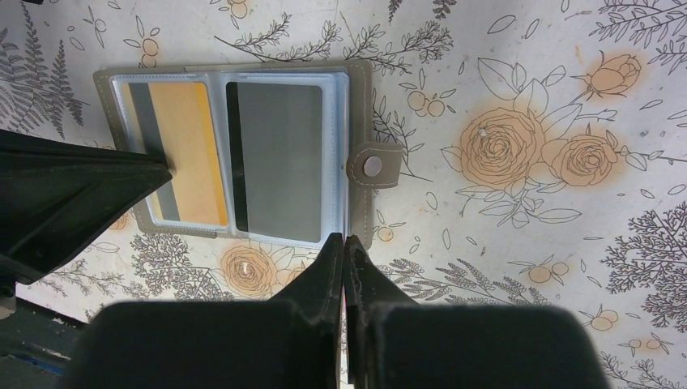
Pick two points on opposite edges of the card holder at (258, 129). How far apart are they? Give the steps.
Actual span ≈ 9.8 cm
Opposite edges: (246, 64), (250, 239)
Span in the image = √((250 - 246)² + (239 - 64)²) = 175 px
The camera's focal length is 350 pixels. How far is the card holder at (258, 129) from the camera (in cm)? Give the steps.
Depth = focal length × actual span / span in the image = 350 × 9.8 / 175 = 19.6 cm
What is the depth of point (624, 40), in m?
0.151
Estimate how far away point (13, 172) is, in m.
0.153
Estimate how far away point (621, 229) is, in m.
0.179
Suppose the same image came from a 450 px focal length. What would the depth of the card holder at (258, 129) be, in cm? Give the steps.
Depth = focal length × actual span / span in the image = 450 × 9.8 / 175 = 25.2 cm
